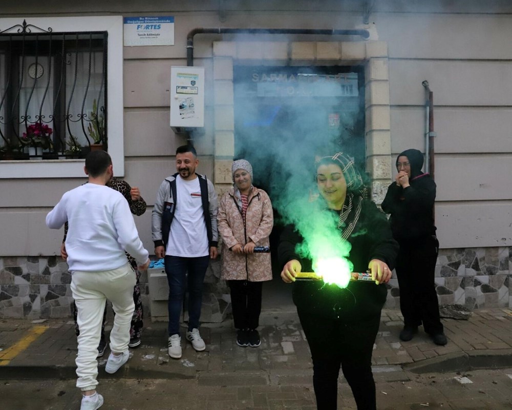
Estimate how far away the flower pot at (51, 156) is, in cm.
498.0
